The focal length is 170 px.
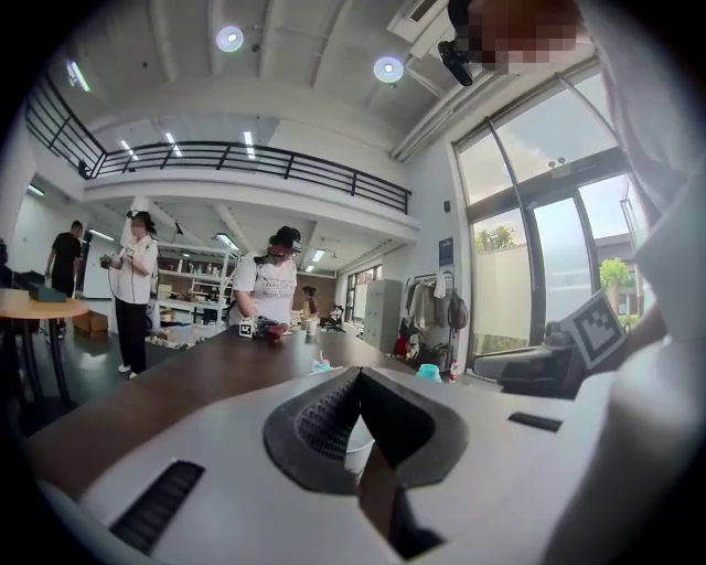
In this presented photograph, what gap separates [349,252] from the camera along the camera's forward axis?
443.8 centimetres

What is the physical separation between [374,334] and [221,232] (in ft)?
13.37

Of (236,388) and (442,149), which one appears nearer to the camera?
(236,388)

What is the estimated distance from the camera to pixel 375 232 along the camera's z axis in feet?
9.38

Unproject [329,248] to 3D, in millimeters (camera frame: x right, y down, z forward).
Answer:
(-701, -921, 4252)

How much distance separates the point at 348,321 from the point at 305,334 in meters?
4.33

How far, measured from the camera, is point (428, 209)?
2.75m

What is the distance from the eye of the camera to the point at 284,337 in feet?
2.69

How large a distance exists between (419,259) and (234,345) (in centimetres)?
288.1

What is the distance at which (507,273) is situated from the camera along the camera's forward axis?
1747 mm

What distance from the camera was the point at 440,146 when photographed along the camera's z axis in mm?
2481

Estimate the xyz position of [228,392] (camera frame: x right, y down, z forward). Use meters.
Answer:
(-0.272, 0.232, 0.267)

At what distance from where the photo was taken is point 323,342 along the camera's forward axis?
823 millimetres

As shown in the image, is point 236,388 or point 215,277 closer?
point 236,388

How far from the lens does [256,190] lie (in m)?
2.07

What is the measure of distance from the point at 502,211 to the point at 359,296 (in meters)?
3.99
